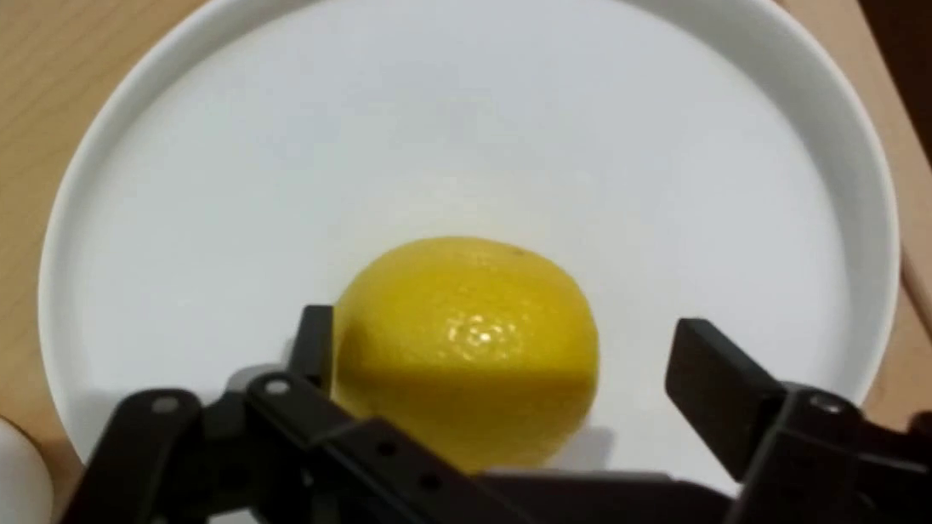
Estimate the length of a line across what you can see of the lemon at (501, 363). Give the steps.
Actual size ~ 7.2 cm
Endpoints: (349, 284), (589, 409)
Size in the image = sqrt((589 - 349)**2 + (409 - 284)**2) = 271 px
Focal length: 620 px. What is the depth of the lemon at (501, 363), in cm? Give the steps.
Depth = focal length * actual size / size in the image = 620 * 7.2 / 271 = 16.5 cm
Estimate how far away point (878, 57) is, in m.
0.164
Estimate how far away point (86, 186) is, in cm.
18.6
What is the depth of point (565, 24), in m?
0.167
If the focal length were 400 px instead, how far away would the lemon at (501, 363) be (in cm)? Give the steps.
Depth = focal length * actual size / size in the image = 400 * 7.2 / 271 = 10.6 cm
